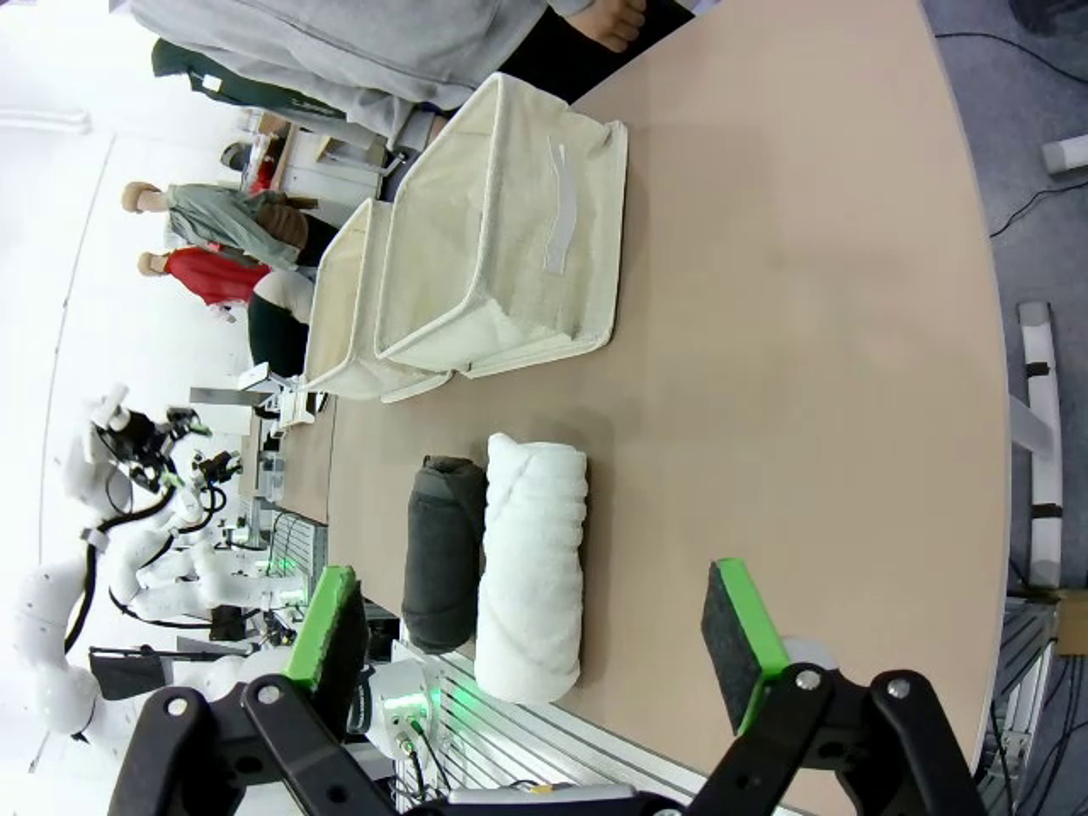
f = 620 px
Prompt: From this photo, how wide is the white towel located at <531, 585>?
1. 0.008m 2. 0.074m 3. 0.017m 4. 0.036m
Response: 2

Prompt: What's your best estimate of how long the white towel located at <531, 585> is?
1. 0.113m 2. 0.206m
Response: 2

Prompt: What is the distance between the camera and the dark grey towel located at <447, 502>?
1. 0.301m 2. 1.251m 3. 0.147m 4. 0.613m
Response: 4

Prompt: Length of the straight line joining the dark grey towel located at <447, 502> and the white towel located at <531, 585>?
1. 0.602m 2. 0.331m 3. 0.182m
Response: 3

